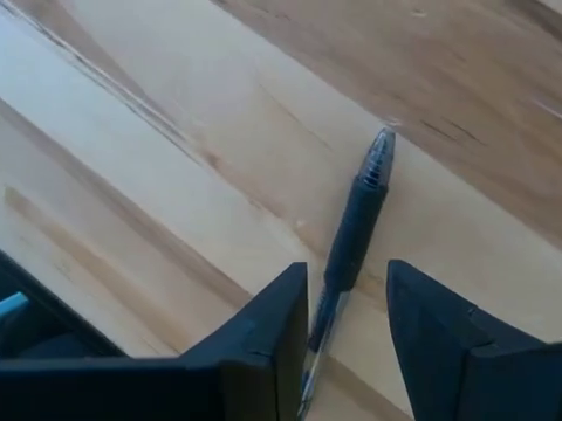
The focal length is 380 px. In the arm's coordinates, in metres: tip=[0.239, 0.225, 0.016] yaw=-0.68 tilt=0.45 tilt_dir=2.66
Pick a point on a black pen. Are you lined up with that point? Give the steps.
Black pen: pixel (351, 239)
Going straight down, the gripper lands at: (366, 249)
Gap right in the image ≈ -0.005 m
Gap up in the image ≈ 0.003 m
Image right, in the arm's axes = (cos(yaw), sin(yaw)) = (cos(-0.68), sin(-0.68)) = (0.778, -0.629)
Image up, in the arm's axes = (-sin(yaw), cos(yaw)) = (0.629, 0.778)
Move = gap right × image right + gap up × image up = -0.005 × (0.778, -0.629) + 0.003 × (0.629, 0.778) = (-0.002, 0.005) m
Target = tip + move = (0.239, 0.225) + (-0.002, 0.005) = (0.237, 0.230) m
Length of the move = √((-0.002)² + 0.005²) = 0.005 m
Lined up (within 0.02 m)? 0.005 < 0.02, so yes
